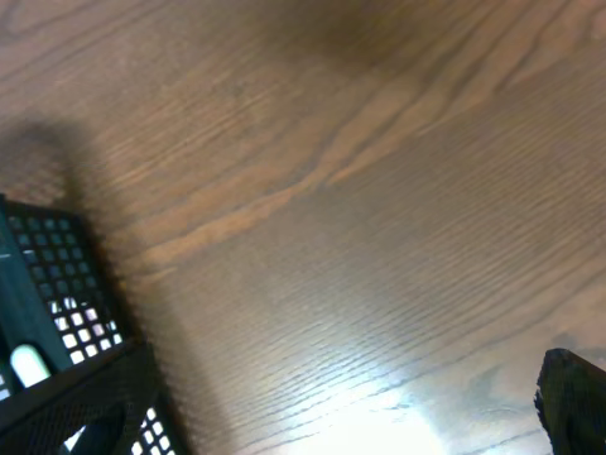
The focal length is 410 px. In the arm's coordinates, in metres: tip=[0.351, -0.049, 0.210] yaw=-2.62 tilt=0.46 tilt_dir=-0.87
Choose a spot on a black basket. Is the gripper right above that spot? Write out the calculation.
Black basket: pixel (75, 317)
Spot straight below the gripper: (371, 277)
Offset right in the image ≈ -0.200 m
Offset up in the image ≈ -0.025 m
Image right, in the arm's axes = (cos(yaw), sin(yaw)) = (cos(-2.62), sin(-2.62)) = (-0.867, -0.498)
Image up, in the arm's axes = (-sin(yaw), cos(yaw)) = (0.498, -0.867)
Move = offset right · image right + offset up · image up = -0.200 · (-0.867, -0.498) + (-0.025) · (0.498, -0.867) = (0.161, 0.121) m
Goal = tip + move = (0.351, -0.049) + (0.161, 0.121) = (0.512, 0.072) m
Distance to move = √(0.161² + 0.121²) = 0.201 m
Lined up (within 0.02 m)? 0.201 ≥ 0.02, so no
